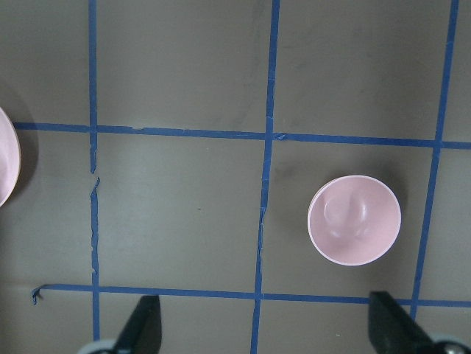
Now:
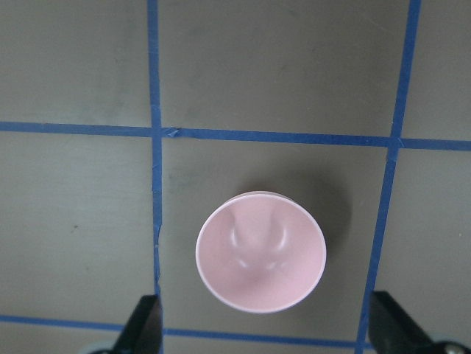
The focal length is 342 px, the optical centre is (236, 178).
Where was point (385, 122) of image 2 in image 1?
[431, 130]
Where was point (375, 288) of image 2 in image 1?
[426, 255]
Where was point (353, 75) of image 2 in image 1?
[409, 97]
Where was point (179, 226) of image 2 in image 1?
[280, 208]
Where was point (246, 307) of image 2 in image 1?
[341, 262]
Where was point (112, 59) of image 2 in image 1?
[241, 84]
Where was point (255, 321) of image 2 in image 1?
[333, 285]
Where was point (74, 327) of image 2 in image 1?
[187, 295]
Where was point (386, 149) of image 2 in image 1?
[432, 149]
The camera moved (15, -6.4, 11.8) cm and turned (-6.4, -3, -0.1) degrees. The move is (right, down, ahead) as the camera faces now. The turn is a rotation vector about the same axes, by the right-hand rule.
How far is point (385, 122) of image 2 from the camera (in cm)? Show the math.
Match in image 1: (431, 130)
Lens distortion: small
Corrected for the turn = (431, 130) rotated by (6.4, 3, 0.1) degrees = (460, 88)
Shift in x = 460 - 385 = 75 px
Pixels from centre = 460 - 236 = 224 px
Depth = (focal length * move right - pixels from centre * move ahead) / shift = (342 * 15 - 224 * 11.8) / 75 = (5130 - 2643.2) / 75 = 2486.8 / 75 = 33.2 cm
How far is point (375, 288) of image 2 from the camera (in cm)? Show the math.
Match in image 1: (426, 255)
Lens distortion: small
Corrected for the turn = (426, 255) rotated by (6.4, 3, 0.1) degrees = (446, 218)
Shift in x = 446 - 375 = 71 px
Pixels from centre = 446 - 236 = 210 px
Depth = (focal length * move right - pixels from centre * move ahead) / shift = (342 * 15 - 210 * 11.8) / 71 = (5130 - 2478) / 71 = 2652 / 71 = 37.4 cm
